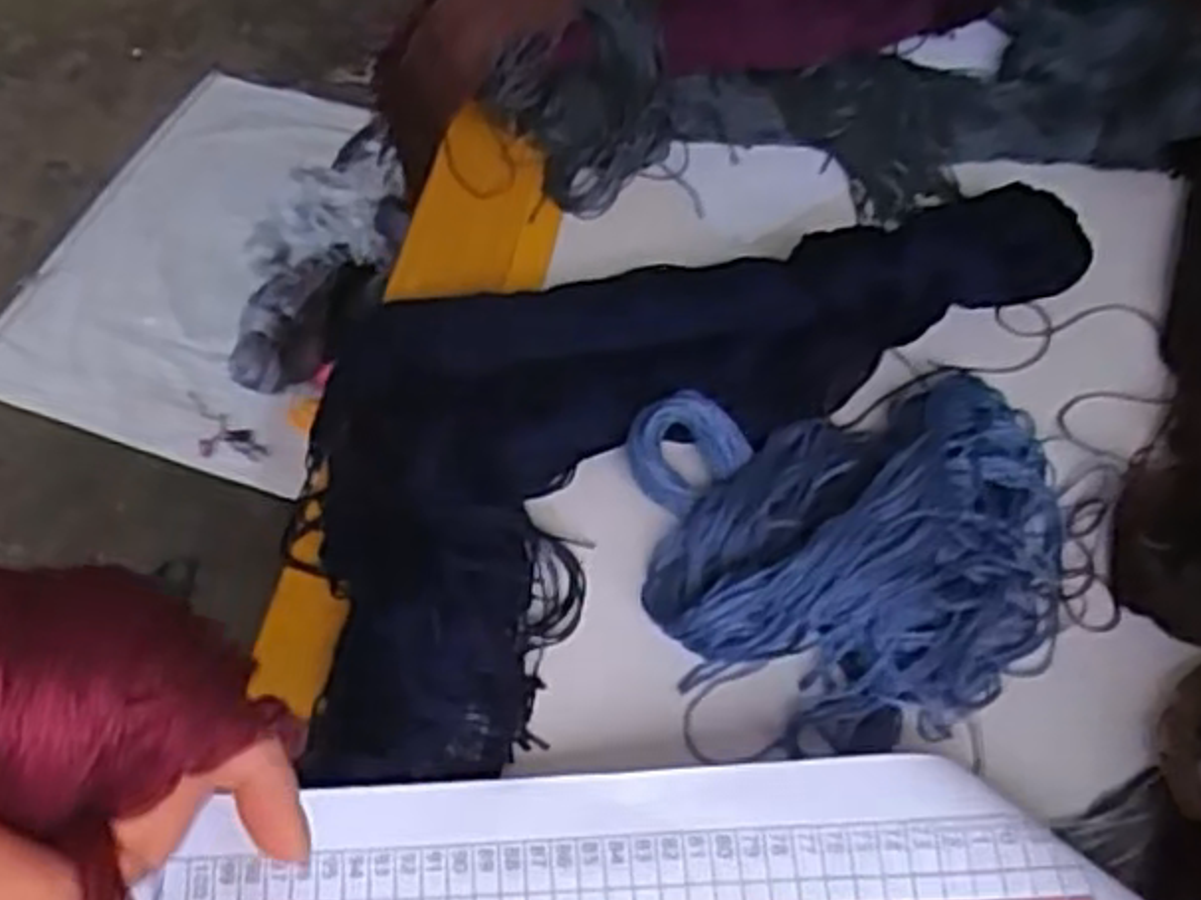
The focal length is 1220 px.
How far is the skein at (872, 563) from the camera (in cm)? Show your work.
Edge pixels: (646, 569), (1062, 566)
Actual size ≈ 13.4 cm
Apparent size = √((1062 − 646)² + (569 − 566)²) = 416 px
Distance = focal length × actual size ÷ apparent size = 1220 × 13.4 ÷ 416 = 39.3 cm
